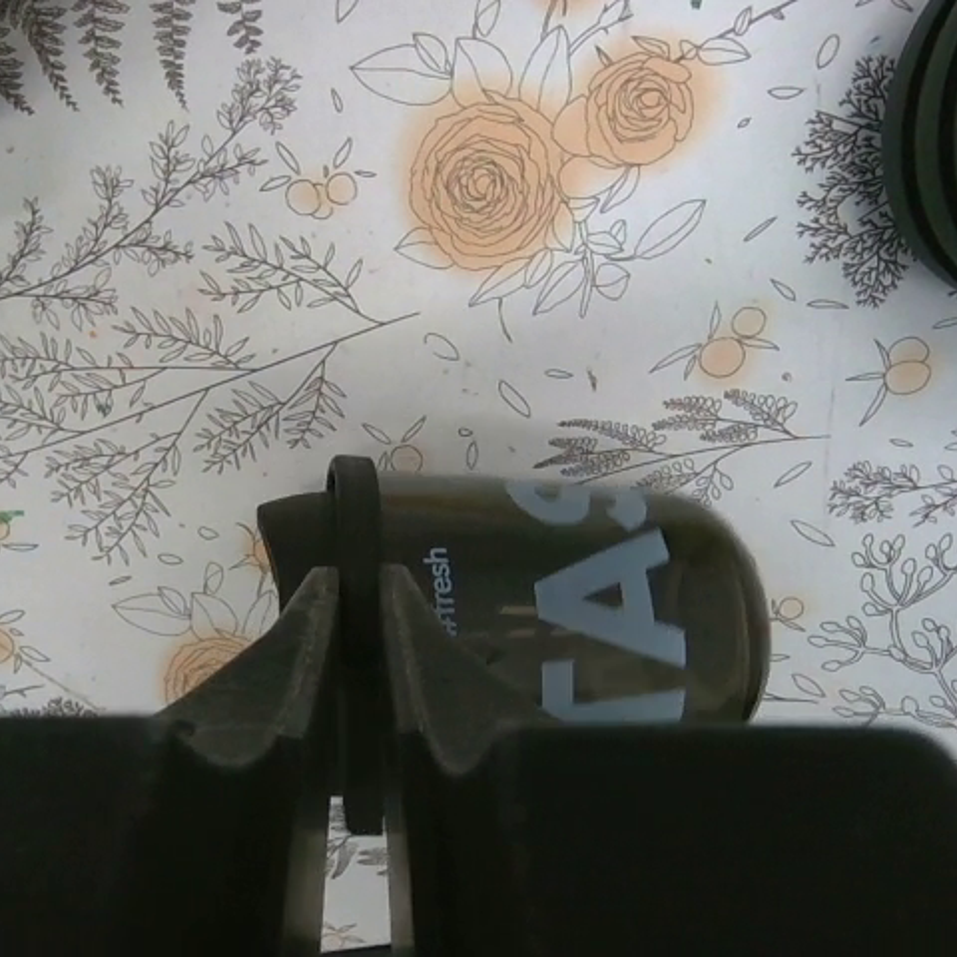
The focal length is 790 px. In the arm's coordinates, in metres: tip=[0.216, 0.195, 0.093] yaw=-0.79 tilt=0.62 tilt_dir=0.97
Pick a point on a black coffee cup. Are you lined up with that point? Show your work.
Black coffee cup: pixel (613, 603)
Spot straight below the gripper: (360, 587)
Error right in the picture ≈ 0.051 m
Error up in the picture ≈ -0.010 m
Picture right, in the arm's axes = (cos(yaw), sin(yaw)) = (cos(-0.79), sin(-0.79)) = (0.704, -0.710)
Picture up, in the arm's axes = (-sin(yaw), cos(yaw)) = (0.710, 0.704)
Move = error right * picture right + error up * picture up = 0.051 * (0.704, -0.710) + (-0.010) * (0.710, 0.704) = (0.029, -0.043) m
Target = tip + move = (0.216, 0.195) + (0.029, -0.043) = (0.245, 0.152) m
Length of the move = sqrt(0.029^2 + (-0.043)^2) = 0.052 m
Lined up (within 0.02 m)? 0.052 >= 0.02, so no
